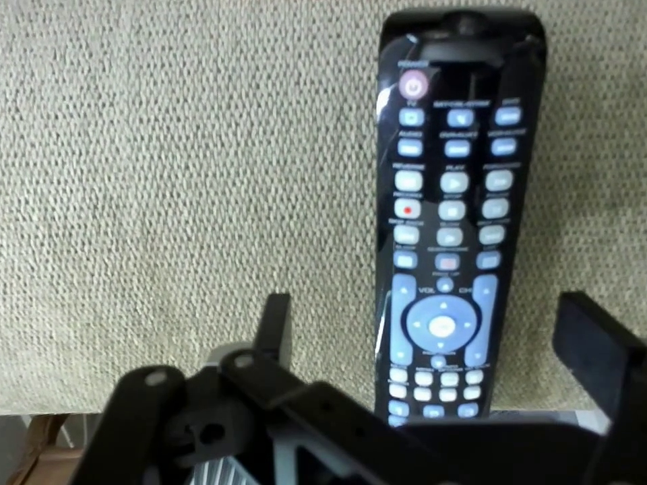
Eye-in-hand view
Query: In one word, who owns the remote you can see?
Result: Unknown
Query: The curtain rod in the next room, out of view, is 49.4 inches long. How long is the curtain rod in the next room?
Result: 49.4 inches
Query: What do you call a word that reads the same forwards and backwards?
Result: A word that reads the same in both directions is called a palindrome.
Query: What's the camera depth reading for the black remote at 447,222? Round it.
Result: 6 inches.
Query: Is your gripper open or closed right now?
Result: My gripper is open, with a wide gap between its fingers.
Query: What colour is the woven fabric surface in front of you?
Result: Beige
